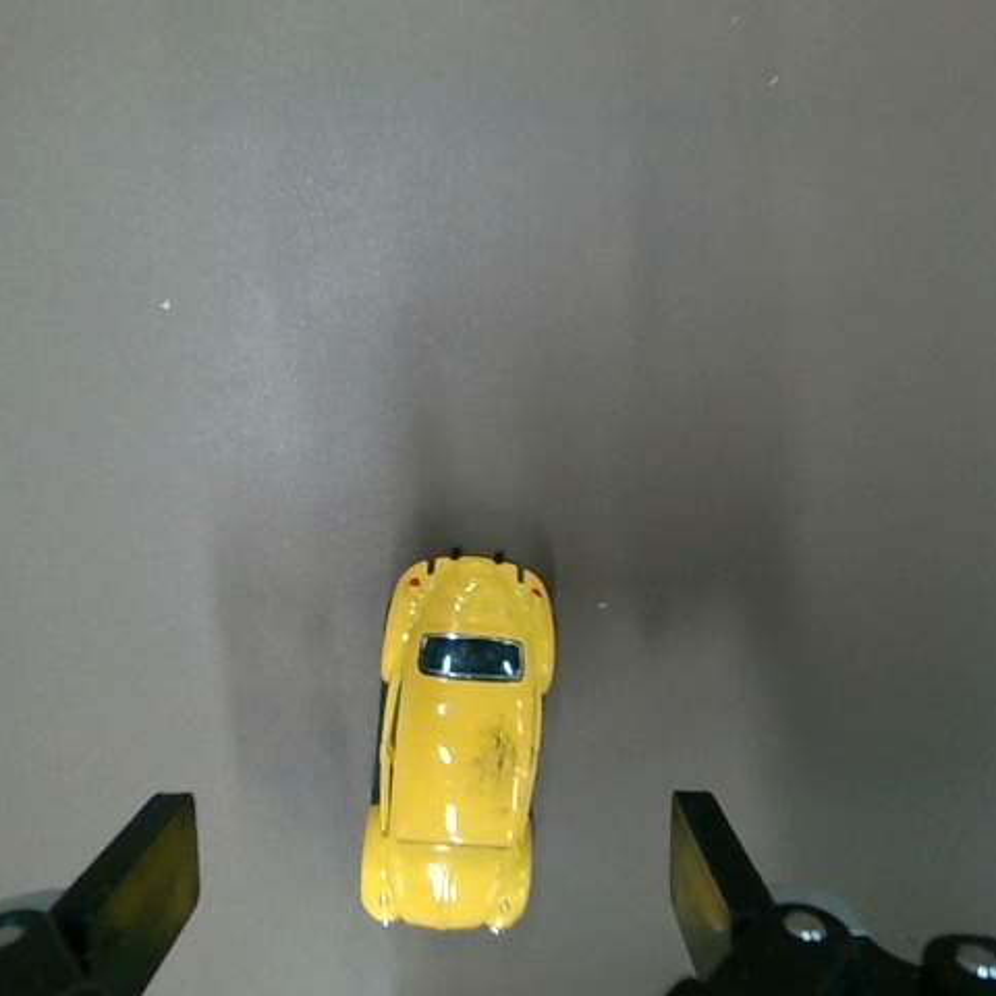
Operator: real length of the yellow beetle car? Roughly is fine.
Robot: It measures roughly 4 inches.
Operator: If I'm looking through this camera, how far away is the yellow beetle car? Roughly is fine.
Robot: Somewhere near 8 inches.
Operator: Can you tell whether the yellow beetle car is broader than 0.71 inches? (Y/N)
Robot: Y.
